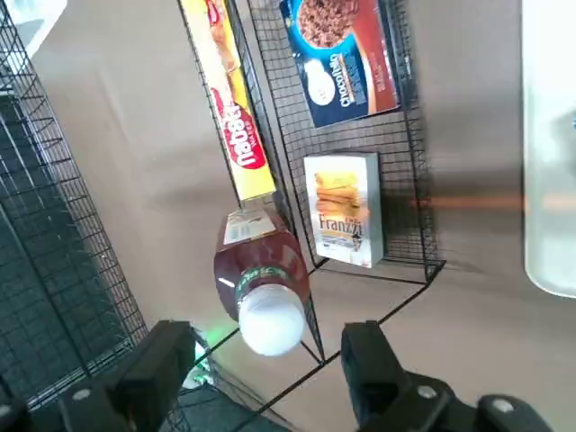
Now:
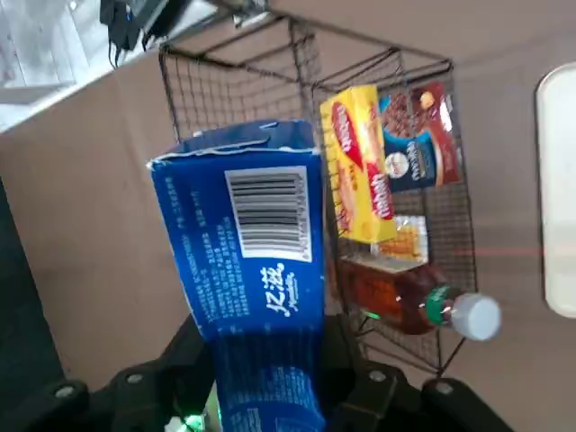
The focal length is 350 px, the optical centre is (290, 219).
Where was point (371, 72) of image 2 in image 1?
out of view
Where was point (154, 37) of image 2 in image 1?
out of view
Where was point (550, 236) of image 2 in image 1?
[536, 183]
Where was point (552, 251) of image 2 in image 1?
[538, 205]
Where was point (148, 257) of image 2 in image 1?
[136, 200]
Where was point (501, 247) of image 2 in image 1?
[470, 198]
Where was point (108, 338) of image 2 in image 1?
[126, 274]
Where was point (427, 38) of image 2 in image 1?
out of view
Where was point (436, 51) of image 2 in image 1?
out of view
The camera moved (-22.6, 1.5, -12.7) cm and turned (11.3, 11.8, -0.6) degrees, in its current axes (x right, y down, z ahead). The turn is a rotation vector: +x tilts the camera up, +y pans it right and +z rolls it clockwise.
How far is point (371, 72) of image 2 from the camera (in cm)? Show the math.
Match in image 1: out of view, so can't triangulate
Depth by eye ≈ 61.6 cm
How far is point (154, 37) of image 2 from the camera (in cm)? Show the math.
Match in image 1: out of view, so can't triangulate
Depth by eye ≈ 82.6 cm
